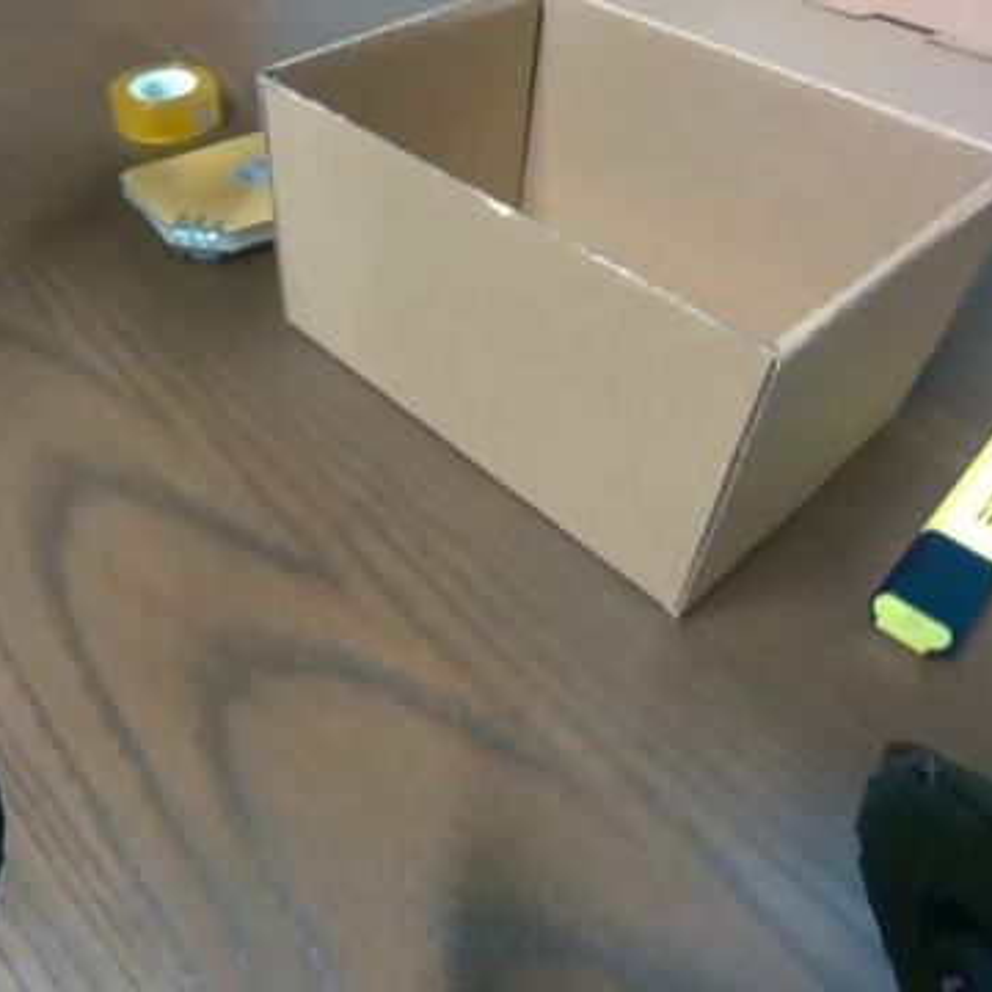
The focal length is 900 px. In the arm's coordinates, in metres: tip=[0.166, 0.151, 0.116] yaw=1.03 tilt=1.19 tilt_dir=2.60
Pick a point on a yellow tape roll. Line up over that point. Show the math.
Yellow tape roll: at (161, 95)
Where the gripper would land: below the picture
Error right in the picture ≈ -0.132 m
Error up in the picture ≈ 0.419 m
Picture right, in the arm's axes = (cos(yaw), sin(yaw)) = (cos(1.03), sin(1.03)) = (0.515, 0.857)
Picture up, in the arm's axes = (-sin(yaw), cos(yaw)) = (-0.857, 0.515)
Move = error right × picture right + error up × picture up = -0.132 × (0.515, 0.857) + 0.419 × (-0.857, 0.515) = (-0.427, 0.103) m
New position = tip + move = (0.166, 0.151) + (-0.427, 0.103) = (-0.261, 0.254) m
Length of the move = √((-0.427)² + 0.103²) = 0.439 m
Already lined up (within 0.02 m)? 0.439 ≥ 0.02, so no
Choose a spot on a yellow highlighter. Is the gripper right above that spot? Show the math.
Yellow highlighter: at (932, 596)
Where the gripper would land: below the picture
Error right in the picture ≈ 0.145 m
Error up in the picture ≈ 0.114 m
Picture right, in the arm's axes = (cos(yaw), sin(yaw)) = (cos(1.03), sin(1.03)) = (0.515, 0.857)
Picture up, in the arm's axes = (-sin(yaw), cos(yaw)) = (-0.857, 0.515)
Move = error right × picture right + error up × picture up = 0.145 × (0.515, 0.857) + 0.114 × (-0.857, 0.515) = (-0.023, 0.183) m
New position = tip + move = (0.166, 0.151) + (-0.023, 0.183) = (0.143, 0.334) m
Length of the move = √((-0.023)² + 0.183²) = 0.184 m
Lined up (within 0.02 m)? 0.184 ≥ 0.02, so no
